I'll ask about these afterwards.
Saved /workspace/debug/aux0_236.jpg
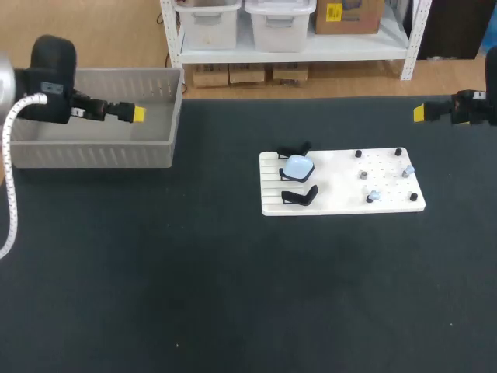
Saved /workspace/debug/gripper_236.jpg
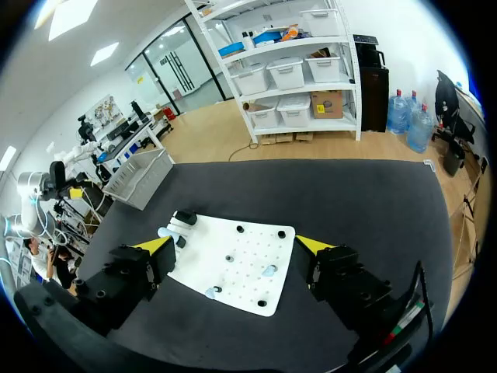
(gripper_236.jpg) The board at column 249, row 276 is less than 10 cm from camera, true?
no

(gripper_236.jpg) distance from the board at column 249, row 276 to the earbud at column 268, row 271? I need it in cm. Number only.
3.4

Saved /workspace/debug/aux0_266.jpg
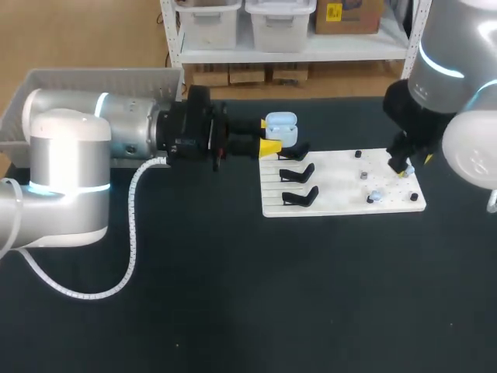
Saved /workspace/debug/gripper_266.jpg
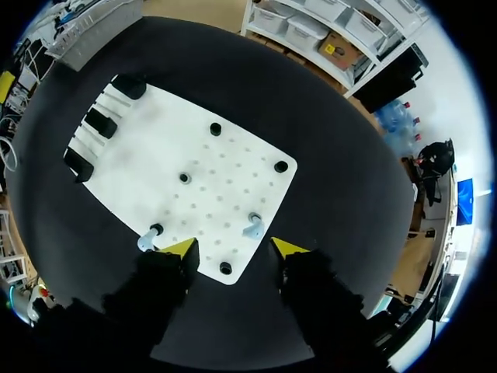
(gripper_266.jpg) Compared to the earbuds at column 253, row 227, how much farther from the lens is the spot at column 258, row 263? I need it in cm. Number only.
3.3

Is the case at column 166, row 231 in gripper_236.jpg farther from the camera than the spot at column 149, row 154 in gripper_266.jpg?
yes

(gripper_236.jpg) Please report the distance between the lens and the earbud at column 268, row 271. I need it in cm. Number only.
22.8

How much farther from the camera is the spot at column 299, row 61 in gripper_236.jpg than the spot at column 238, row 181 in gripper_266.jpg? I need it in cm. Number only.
78.9

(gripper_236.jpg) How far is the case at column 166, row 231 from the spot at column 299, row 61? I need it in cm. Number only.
136.4

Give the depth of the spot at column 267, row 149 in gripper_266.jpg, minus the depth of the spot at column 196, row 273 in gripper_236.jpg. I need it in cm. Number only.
-9.3

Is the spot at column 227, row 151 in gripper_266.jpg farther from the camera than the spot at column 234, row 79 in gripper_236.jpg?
no

